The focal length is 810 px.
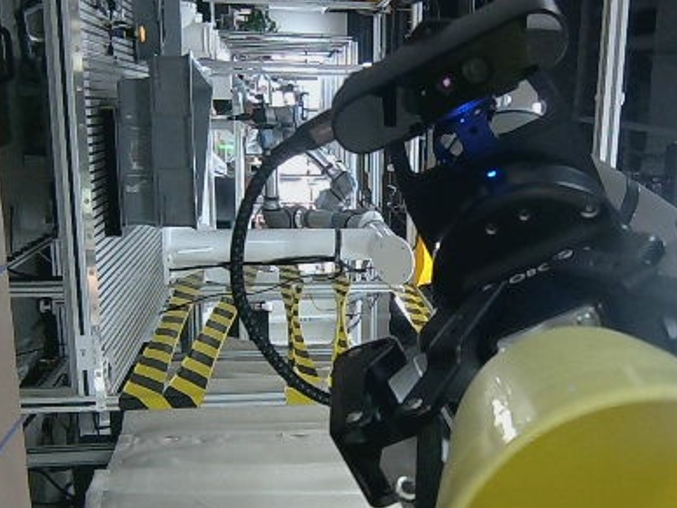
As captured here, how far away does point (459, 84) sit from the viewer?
11.07 inches

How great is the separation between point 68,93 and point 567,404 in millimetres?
1809

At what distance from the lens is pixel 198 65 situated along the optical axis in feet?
6.795

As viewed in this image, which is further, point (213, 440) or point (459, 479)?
point (213, 440)

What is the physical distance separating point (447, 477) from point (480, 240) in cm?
13.2

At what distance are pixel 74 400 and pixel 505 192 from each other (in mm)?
1838

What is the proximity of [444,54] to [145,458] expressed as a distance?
3032 millimetres

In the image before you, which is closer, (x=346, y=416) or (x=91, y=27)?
(x=346, y=416)

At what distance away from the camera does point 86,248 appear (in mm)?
1871

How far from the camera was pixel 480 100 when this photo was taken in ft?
0.933

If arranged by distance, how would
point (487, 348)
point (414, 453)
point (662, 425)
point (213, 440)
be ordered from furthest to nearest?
point (213, 440), point (487, 348), point (414, 453), point (662, 425)

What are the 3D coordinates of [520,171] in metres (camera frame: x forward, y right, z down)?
(0.277, 0.063, -0.028)

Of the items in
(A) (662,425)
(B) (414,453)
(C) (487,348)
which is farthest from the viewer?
(C) (487,348)

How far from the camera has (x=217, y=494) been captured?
112.04 inches

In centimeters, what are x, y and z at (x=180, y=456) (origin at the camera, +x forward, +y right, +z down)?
(309.4, -59.7, 76.9)

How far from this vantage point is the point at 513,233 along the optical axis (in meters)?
0.267

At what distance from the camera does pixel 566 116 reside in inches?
11.75

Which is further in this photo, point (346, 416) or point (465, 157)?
point (465, 157)

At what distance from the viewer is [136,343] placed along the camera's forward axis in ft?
7.990

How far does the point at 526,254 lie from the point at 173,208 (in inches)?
71.56

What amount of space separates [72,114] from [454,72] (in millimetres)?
1658

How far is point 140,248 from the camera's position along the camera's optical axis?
8.338 feet

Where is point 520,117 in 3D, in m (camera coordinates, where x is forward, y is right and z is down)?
(0.292, 0.066, -0.049)
